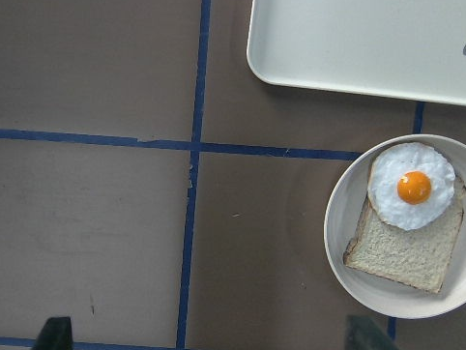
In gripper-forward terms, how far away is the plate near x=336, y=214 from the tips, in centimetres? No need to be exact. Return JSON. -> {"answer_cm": 32}
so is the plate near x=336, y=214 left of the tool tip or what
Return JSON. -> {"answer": false}
